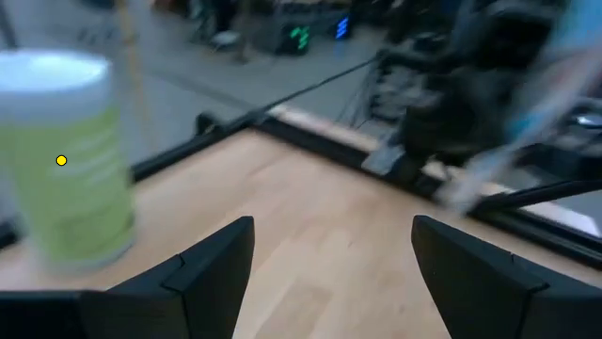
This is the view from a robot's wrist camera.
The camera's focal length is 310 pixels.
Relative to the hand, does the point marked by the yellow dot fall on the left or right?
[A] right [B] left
B

